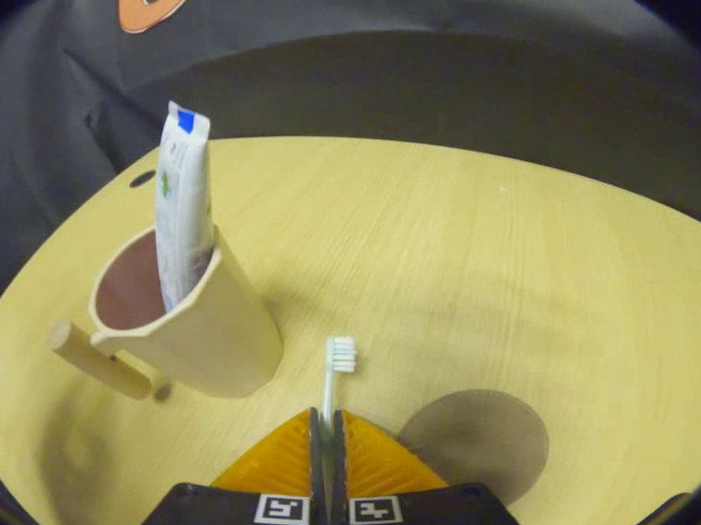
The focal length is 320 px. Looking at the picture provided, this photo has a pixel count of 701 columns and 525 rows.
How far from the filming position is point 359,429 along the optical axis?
0.118 meters

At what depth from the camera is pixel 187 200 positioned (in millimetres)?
100

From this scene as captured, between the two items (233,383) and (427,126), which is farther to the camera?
(427,126)

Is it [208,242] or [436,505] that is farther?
[208,242]

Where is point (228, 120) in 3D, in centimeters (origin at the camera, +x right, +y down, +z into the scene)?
(-19.8, -27.5, 44.0)

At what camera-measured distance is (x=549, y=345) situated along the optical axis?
0.166 metres

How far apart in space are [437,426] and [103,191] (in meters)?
0.654

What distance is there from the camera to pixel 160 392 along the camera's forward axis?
6.79 inches

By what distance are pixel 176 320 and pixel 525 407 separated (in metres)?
0.187

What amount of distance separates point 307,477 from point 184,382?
99 mm

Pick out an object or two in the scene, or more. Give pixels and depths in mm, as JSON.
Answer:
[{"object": "toothbrush", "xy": [330, 356], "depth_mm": 161}, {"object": "coaster", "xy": [479, 442], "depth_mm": 132}, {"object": "desktop", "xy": [484, 253], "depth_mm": 228}, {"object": "cup", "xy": [195, 315], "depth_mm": 111}, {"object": "toothpaste", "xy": [184, 205], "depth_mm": 101}]

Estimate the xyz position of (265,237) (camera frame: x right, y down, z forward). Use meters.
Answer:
(-0.077, -0.026, 0.274)

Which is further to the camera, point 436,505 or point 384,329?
point 384,329

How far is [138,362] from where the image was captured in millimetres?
191

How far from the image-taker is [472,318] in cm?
19.0

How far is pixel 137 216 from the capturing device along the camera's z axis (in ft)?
1.130

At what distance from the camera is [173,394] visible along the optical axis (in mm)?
171

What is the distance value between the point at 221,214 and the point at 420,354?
25.7 centimetres
